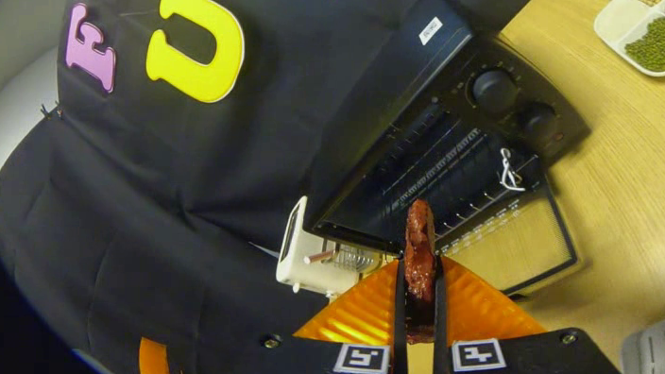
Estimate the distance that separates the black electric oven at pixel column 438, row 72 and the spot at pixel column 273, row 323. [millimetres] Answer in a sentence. As the crow flies, the black electric oven at pixel column 438, row 72 to the spot at pixel column 273, row 323 is 1289 millimeters.
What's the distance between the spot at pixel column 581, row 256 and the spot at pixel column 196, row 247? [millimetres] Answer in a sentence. The actual distance between the spot at pixel column 581, row 256 and the spot at pixel column 196, row 247 is close to 1193 millimeters.
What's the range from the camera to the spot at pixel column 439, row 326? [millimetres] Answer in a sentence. From the lens, the spot at pixel column 439, row 326 is about 87 millimeters away.
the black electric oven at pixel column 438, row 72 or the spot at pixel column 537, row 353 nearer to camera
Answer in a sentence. Of the spot at pixel column 537, row 353 and the black electric oven at pixel column 438, row 72, the one nearer the lens is the spot at pixel column 537, row 353.
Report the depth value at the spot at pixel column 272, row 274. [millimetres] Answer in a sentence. From the lens, the spot at pixel column 272, row 274 is about 1112 millimeters away.
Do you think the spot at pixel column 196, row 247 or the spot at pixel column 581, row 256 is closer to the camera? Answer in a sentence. Comparing the spot at pixel column 196, row 247 with the spot at pixel column 581, row 256, the nearer to the camera is the spot at pixel column 581, row 256.
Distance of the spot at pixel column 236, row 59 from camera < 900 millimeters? Yep
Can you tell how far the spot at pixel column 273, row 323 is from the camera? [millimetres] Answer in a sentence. The photo places the spot at pixel column 273, row 323 at a depth of 1172 millimeters.
